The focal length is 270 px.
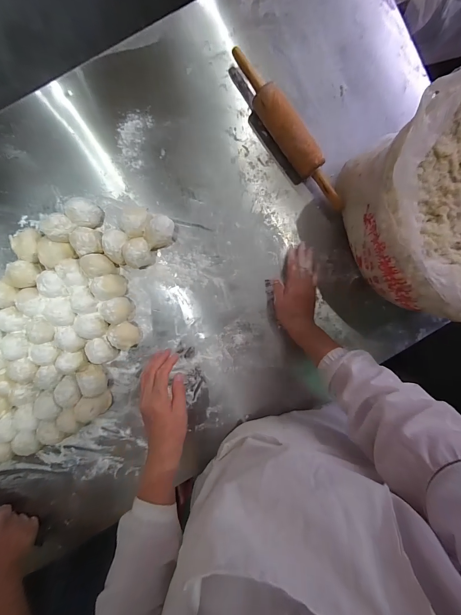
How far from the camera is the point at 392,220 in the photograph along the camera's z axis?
0.39 meters

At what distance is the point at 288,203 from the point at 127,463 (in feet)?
2.09

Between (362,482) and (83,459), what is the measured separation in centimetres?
55.1

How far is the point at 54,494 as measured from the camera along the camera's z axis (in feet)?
1.90

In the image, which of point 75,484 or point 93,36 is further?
point 93,36

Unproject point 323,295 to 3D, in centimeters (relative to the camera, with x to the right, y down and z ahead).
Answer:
(19.5, -2.5, 57.3)

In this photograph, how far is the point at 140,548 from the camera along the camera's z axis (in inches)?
14.76

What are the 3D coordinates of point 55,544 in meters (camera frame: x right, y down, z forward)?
(-0.359, 0.488, 0.563)

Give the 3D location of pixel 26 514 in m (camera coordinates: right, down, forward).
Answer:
(-0.425, 0.433, 0.573)

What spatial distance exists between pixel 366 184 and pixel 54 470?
0.82 m

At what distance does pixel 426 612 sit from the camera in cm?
15.8

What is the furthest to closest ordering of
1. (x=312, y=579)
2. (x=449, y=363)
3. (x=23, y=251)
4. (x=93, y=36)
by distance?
(x=93, y=36)
(x=449, y=363)
(x=23, y=251)
(x=312, y=579)

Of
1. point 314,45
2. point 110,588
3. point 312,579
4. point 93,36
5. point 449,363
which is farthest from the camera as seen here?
point 93,36

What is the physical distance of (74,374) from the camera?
519 millimetres

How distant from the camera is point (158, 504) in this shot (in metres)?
0.40

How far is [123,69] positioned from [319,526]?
1.94 metres

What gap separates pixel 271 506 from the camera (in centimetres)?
25.9

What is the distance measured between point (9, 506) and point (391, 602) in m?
0.70

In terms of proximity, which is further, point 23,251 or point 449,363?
point 449,363

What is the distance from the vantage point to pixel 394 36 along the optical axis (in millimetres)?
540

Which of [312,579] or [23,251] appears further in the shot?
[23,251]

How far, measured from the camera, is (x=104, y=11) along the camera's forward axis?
124.0 cm

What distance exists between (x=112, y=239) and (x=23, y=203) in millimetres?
203
